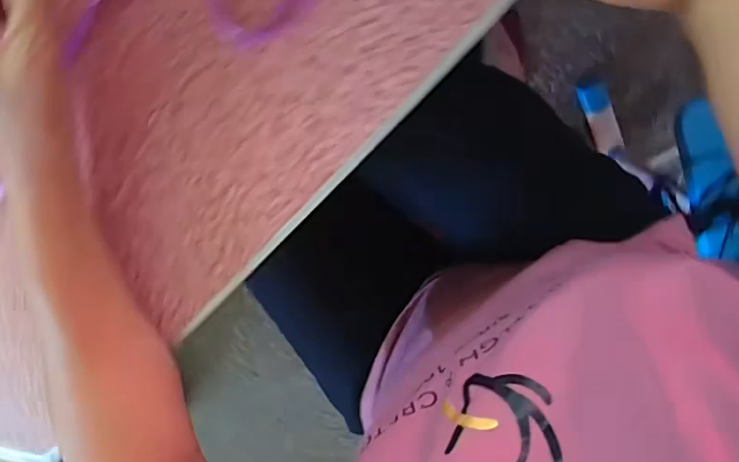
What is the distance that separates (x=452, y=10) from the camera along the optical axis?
0.924 ft

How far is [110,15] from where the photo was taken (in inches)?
10.92

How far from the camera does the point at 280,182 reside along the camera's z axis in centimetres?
30.7

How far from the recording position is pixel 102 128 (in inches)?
11.77

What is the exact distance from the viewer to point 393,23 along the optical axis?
0.283 meters

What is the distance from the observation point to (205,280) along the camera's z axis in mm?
325

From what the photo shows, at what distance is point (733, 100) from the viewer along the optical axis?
22.8cm

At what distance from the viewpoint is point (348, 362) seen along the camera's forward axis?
1.712ft
